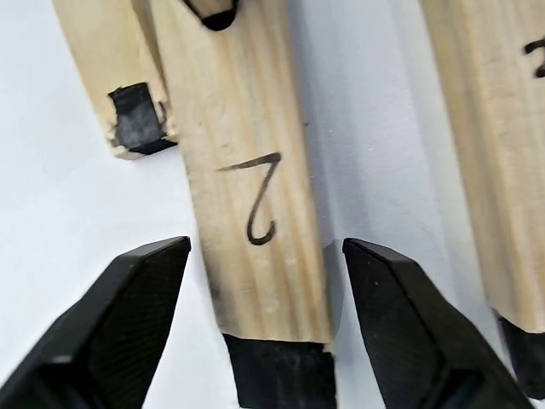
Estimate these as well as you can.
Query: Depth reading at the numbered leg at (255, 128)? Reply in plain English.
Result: The numbered leg at (255, 128) sits 3.2in from the camera.
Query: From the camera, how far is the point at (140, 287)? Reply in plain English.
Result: Looking through the camera, the point at (140, 287) is about 2.7in away.
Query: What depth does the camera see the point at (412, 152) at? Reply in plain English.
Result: The estimated depth of the point at (412, 152) from the camera is 3.8in.
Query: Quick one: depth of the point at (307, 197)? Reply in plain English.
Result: The estimated depth of the point at (307, 197) from the camera is 3.2in.
